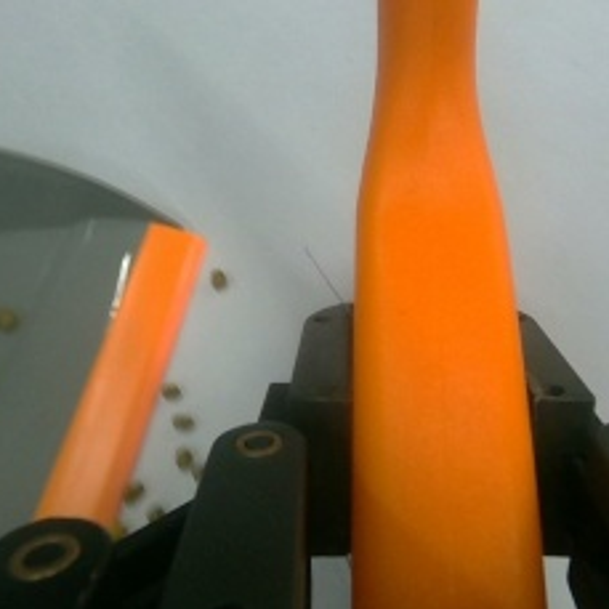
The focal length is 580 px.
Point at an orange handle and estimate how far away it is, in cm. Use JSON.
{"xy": [448, 578], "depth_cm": 6.6}
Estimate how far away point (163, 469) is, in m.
0.147
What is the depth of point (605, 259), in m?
0.170
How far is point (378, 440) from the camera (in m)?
0.074
